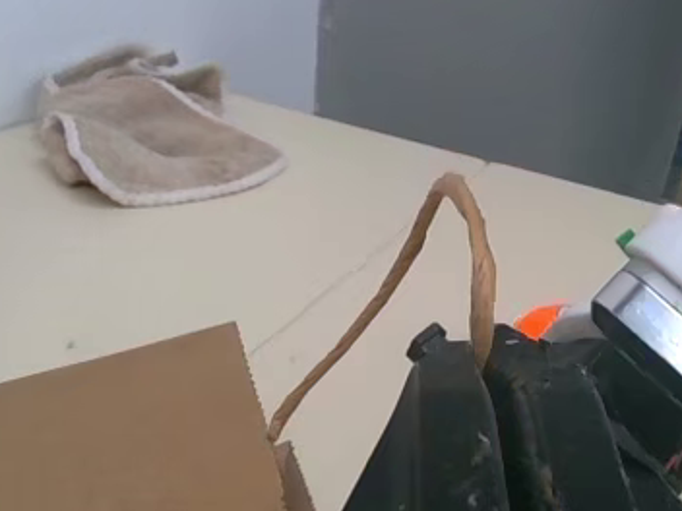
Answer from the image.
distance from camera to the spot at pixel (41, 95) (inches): 27.1
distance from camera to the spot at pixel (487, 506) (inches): 2.4
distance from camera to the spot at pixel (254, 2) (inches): 36.0
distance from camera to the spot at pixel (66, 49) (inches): 28.5
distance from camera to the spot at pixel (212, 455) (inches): 4.8
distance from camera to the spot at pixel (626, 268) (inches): 6.4
